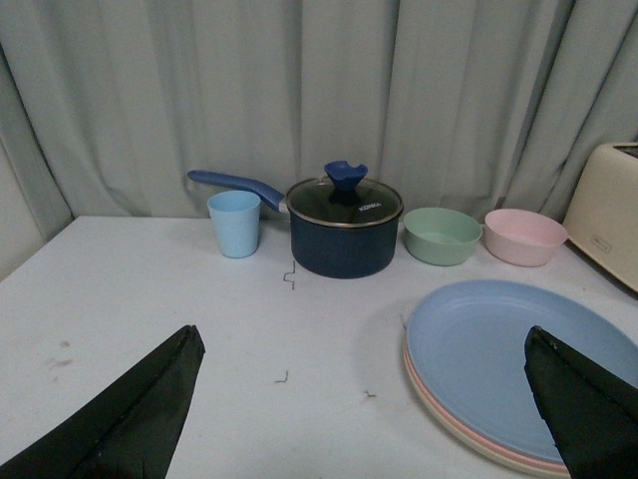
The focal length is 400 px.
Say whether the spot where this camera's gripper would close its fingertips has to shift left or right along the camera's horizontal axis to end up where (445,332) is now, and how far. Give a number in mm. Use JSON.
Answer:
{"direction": "right", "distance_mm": 134}

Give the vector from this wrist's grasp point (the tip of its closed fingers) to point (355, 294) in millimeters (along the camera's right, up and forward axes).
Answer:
(40, -45, 434)

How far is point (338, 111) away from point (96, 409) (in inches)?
21.83

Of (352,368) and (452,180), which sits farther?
(452,180)

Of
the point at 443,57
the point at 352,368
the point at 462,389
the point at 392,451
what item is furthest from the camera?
the point at 443,57

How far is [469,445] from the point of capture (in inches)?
13.43

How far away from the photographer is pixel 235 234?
57.4 centimetres

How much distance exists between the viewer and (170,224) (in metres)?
0.696

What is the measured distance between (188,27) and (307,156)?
0.234 m

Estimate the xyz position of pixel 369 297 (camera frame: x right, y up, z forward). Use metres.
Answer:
(0.067, -0.070, 0.529)

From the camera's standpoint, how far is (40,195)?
0.620 metres

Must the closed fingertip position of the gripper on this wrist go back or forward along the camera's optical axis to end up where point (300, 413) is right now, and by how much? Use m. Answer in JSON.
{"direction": "forward", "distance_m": 0.270}

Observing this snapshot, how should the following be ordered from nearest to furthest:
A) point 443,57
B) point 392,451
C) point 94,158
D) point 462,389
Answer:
point 392,451 < point 462,389 < point 443,57 < point 94,158

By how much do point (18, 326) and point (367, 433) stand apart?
422 millimetres

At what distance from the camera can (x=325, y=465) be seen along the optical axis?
328 millimetres

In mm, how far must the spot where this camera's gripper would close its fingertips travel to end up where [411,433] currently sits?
299

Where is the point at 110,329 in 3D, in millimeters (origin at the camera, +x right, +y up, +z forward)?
(-247, -100, 469)

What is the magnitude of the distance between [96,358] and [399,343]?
334 millimetres

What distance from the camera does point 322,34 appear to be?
512 millimetres

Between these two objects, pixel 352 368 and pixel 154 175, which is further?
pixel 154 175

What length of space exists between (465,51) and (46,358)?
0.625 metres

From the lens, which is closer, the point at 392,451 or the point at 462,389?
the point at 392,451

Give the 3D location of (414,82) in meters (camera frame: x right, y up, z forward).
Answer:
(0.131, 0.223, 0.542)

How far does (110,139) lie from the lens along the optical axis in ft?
2.004

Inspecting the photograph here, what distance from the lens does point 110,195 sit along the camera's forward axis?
0.673 meters

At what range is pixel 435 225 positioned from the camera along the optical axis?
65.7 centimetres

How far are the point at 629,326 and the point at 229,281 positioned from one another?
51.8cm
